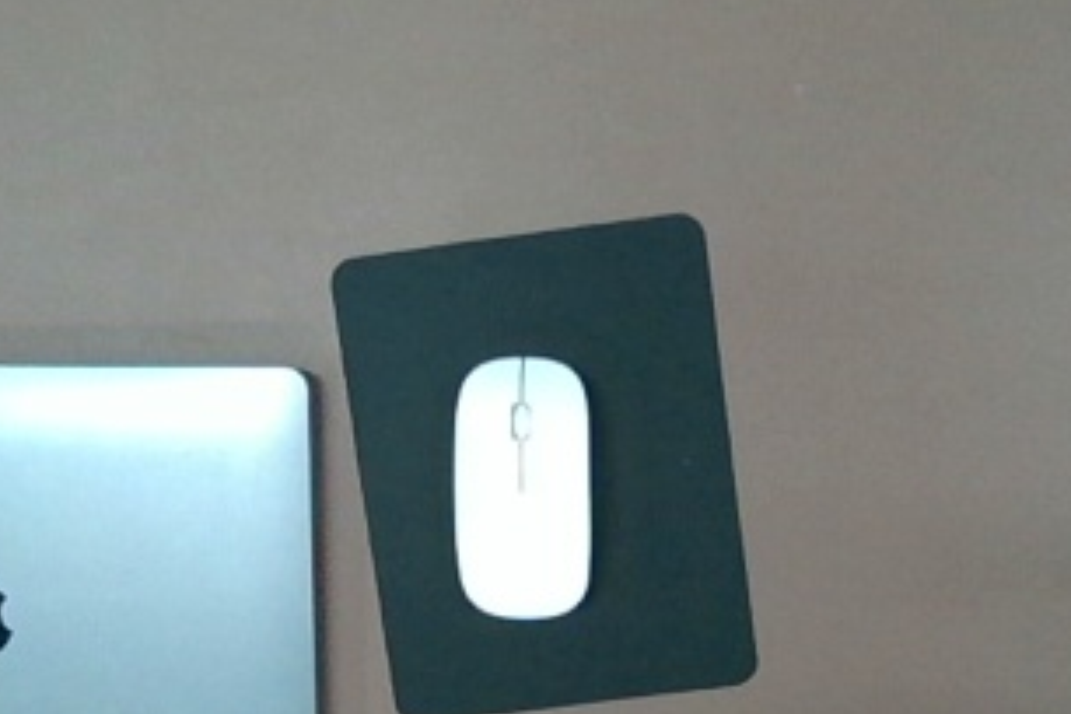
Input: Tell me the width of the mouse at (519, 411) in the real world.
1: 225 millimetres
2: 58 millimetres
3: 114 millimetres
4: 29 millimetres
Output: 2
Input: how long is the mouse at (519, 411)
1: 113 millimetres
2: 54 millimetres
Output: 1
